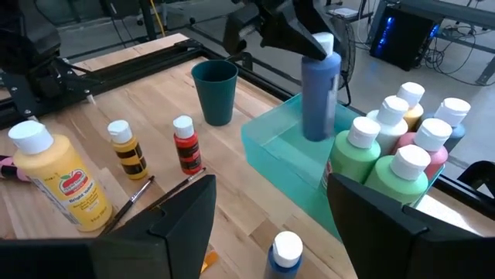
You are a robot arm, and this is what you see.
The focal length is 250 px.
(1) Would a person carrying the small blue bottle seen at column 320, row 72 over to the white cap seen at column 32, row 138 have to move it toward the right or the left side of the photo?
(A) right (B) left
Solution: (B)
(2) Does the small blue bottle seen at column 320, row 72 have to move farther from or closer to the camera to get to the dark green cup seen at column 215, row 73?
(A) closer (B) farther
Solution: (B)
(3) left or right: which way does the small blue bottle seen at column 320, row 72 go to reach the dark green cup seen at column 215, row 73?
(A) left (B) right
Solution: (A)
(4) Compared to the yellow bottle seen at column 47, row 158, is the small blue bottle seen at column 320, row 72 more to the left or to the right in this photo?
(A) right (B) left
Solution: (A)
(5) Horizontally in the photo, is the path from the yellow bottle seen at column 47, row 158 to the red bottle seen at column 184, row 136 to the right or to the left?
(A) left (B) right
Solution: (B)
